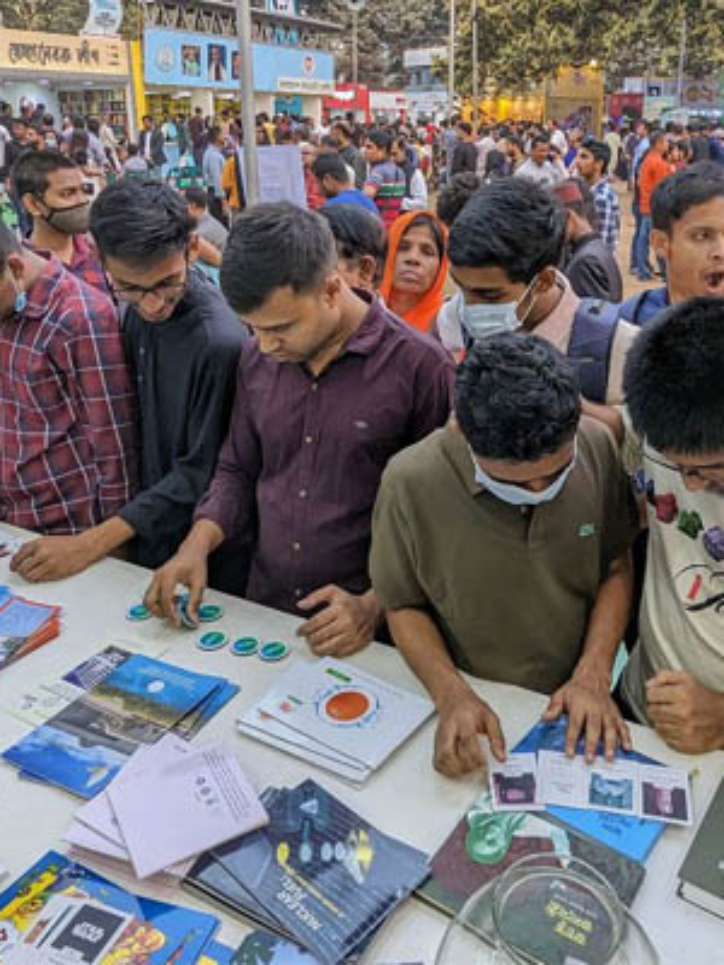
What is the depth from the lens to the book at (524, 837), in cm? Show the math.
Edge pixels: (416, 889), (645, 875)
True size across the line of sight: about 34.5 cm
Size in the image = sqrt((645 - 416)^2 + (889 - 875)^2) = 229 px
Focal length: about 920 px
Distance = focal length * true size / size in the image = 920 * 34.5 / 229 = 138.6 cm
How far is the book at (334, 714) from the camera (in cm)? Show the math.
Edge pixels: (236, 726), (432, 709)
True size across the line of sight: about 35.6 cm
Size in the image = sqrt((432 - 236)^2 + (726 - 709)^2) = 197 px
Distance = focal length * true size / size in the image = 920 * 35.6 / 197 = 166.3 cm
